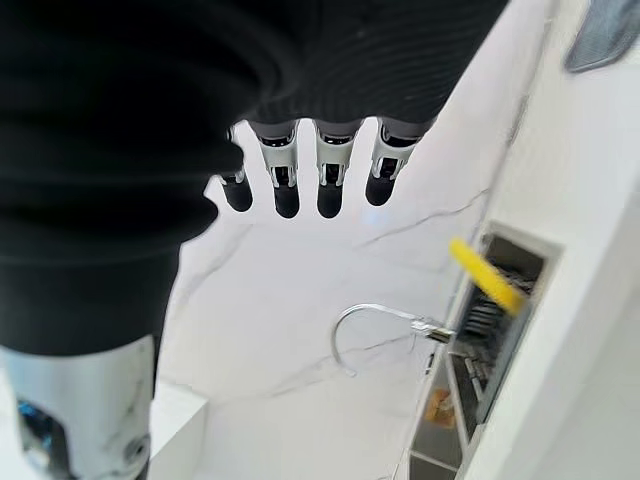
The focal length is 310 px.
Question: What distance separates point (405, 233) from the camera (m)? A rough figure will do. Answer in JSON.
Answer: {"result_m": 0.86}

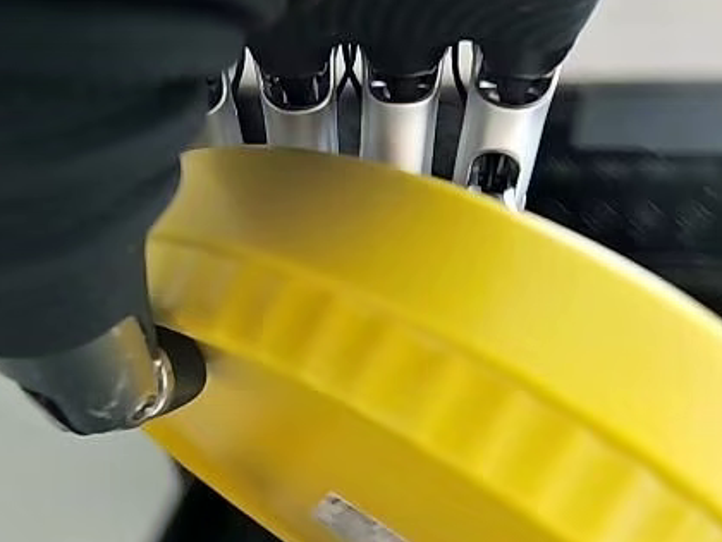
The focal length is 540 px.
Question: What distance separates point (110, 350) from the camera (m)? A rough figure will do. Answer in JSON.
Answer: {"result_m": 0.08}

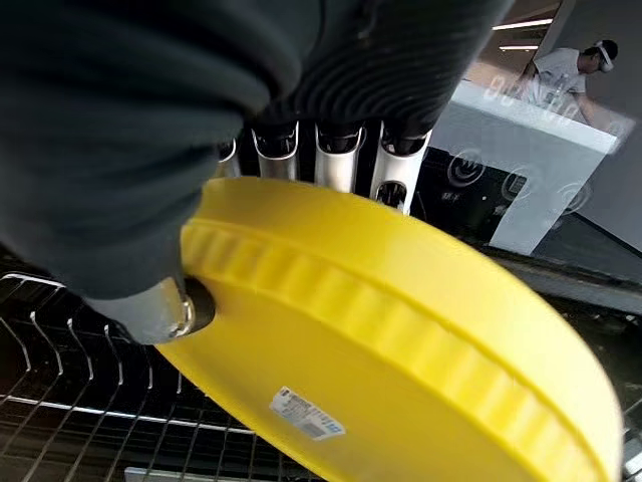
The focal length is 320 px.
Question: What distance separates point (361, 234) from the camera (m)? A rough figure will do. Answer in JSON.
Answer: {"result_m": 0.08}

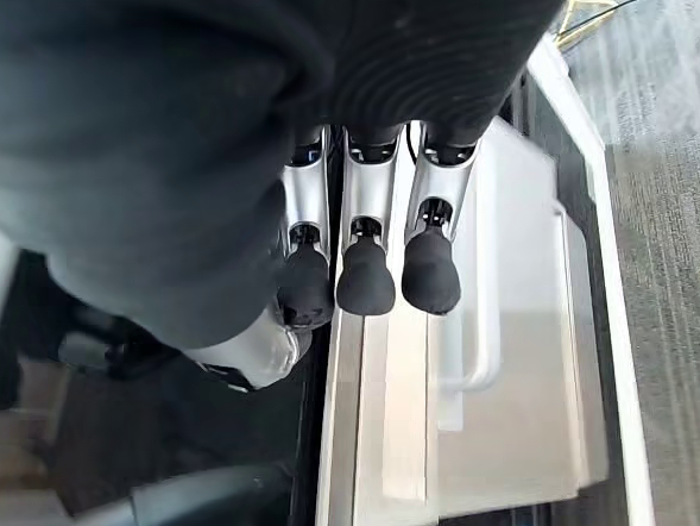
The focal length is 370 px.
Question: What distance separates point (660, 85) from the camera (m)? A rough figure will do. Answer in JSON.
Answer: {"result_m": 0.66}

